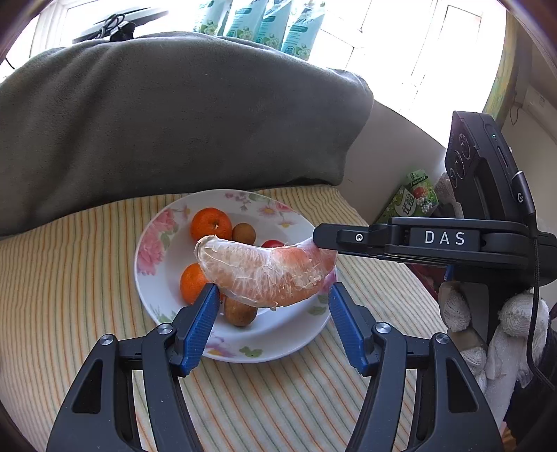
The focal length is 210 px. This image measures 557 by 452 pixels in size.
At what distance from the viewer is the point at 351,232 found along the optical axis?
0.13m

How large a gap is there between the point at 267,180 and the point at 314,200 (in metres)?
0.08

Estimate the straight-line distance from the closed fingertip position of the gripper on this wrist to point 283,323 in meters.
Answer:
0.05

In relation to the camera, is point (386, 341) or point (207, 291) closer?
point (386, 341)

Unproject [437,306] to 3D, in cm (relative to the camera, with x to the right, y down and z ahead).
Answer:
(23.5, 10.8, 22.7)

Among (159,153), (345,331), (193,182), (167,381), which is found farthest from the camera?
(193,182)

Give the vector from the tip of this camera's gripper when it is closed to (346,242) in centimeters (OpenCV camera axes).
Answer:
(4.7, -2.7, 0.2)

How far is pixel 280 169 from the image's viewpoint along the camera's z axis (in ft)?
0.92

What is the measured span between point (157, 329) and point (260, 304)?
0.06 metres

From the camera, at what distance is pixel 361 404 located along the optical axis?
0.414ft

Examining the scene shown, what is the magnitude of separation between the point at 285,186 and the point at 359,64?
49.84 inches

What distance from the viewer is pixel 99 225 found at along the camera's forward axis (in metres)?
0.17

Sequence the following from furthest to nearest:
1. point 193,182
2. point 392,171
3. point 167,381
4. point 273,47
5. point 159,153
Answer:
1. point 392,171
2. point 273,47
3. point 193,182
4. point 159,153
5. point 167,381

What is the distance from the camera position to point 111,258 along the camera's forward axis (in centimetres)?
16.1

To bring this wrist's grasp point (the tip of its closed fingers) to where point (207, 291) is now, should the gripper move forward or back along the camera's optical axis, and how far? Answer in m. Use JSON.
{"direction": "back", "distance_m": 0.026}

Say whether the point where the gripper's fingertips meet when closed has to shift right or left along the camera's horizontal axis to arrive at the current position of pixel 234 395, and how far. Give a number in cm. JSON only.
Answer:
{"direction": "left", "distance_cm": 2.9}

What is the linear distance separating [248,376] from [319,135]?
292mm

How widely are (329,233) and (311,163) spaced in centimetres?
18.0

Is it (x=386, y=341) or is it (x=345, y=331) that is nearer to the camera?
(x=386, y=341)

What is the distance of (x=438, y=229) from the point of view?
76 mm

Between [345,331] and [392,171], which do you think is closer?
[345,331]

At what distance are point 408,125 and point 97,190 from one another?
0.58m

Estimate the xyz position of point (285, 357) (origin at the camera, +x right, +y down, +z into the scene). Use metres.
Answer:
(0.009, 0.102, 0.150)

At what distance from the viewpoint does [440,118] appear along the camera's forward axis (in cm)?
122.9

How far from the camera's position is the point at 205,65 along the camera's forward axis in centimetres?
15.0

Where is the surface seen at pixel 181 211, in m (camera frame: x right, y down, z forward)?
(-0.093, -0.020, 0.198)

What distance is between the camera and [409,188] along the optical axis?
546 millimetres
